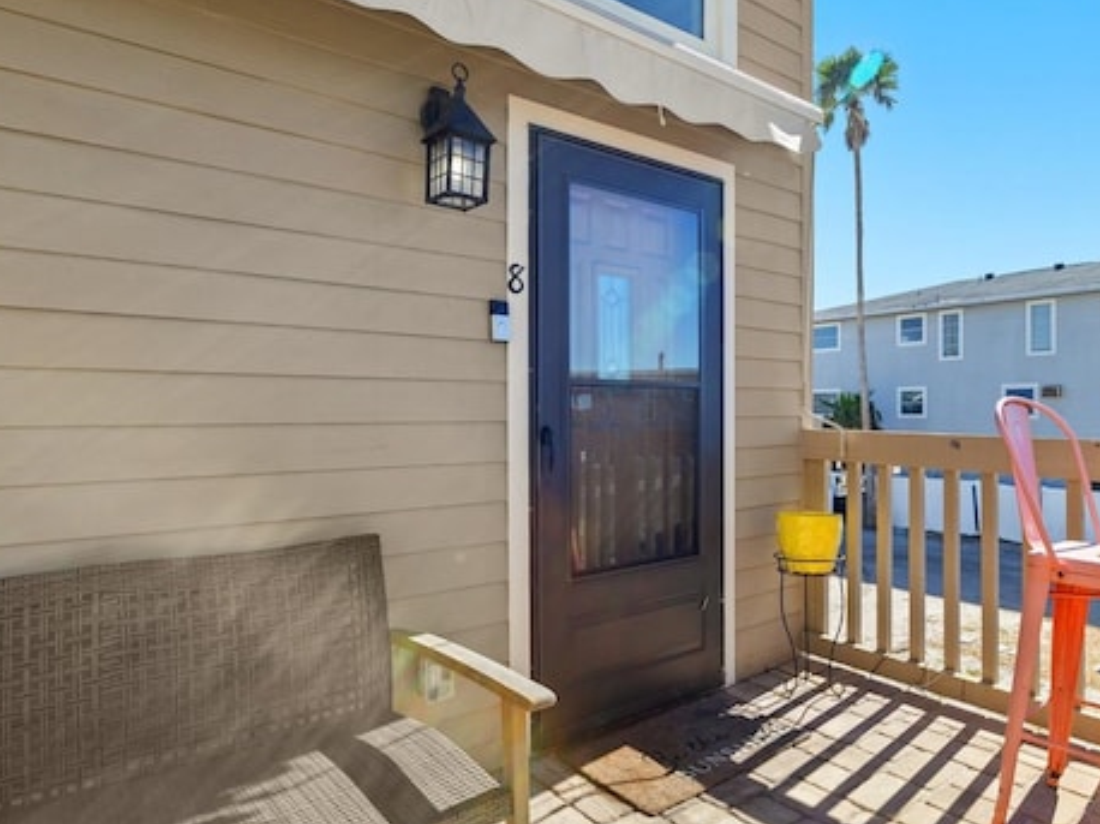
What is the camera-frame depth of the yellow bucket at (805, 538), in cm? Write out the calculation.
Edges: (776, 542), (842, 542)
Actual size parallel to the image plane ~ 29.9 cm
Size in the image = 842 - 776 = 66 px
Focal length ~ 710 px
Depth = focal length * actual size / size in the image = 710 * 29.9 / 66 = 321.7 cm
